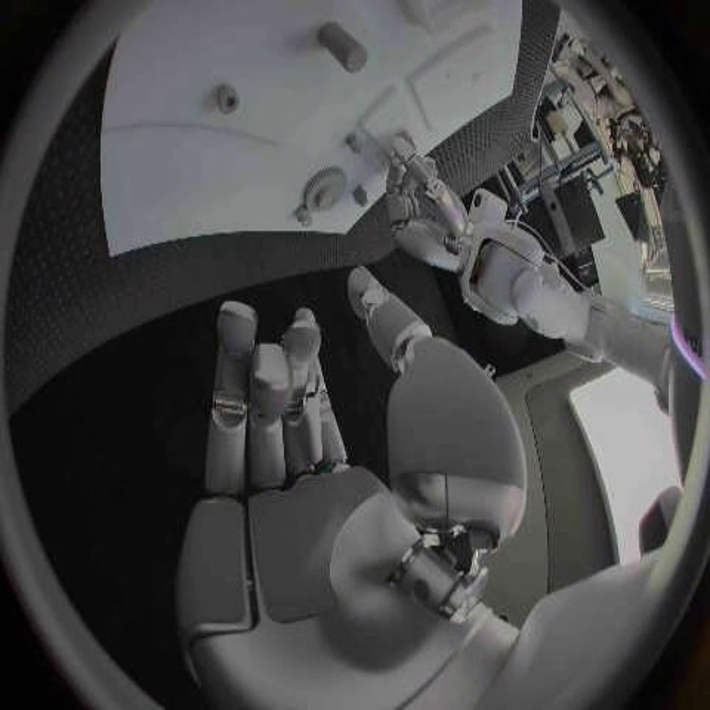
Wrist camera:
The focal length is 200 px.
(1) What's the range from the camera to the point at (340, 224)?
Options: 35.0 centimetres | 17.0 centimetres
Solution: 35.0 centimetres
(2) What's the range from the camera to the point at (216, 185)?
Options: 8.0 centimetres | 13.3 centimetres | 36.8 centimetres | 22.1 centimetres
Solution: 13.3 centimetres
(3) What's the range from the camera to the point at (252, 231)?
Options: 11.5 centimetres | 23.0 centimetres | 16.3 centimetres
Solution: 23.0 centimetres
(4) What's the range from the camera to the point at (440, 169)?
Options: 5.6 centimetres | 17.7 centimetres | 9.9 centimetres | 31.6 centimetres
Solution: 31.6 centimetres
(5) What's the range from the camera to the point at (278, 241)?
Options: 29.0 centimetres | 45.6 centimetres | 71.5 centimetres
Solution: 29.0 centimetres
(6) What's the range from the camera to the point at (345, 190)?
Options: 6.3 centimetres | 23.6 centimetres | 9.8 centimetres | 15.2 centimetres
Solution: 23.6 centimetres
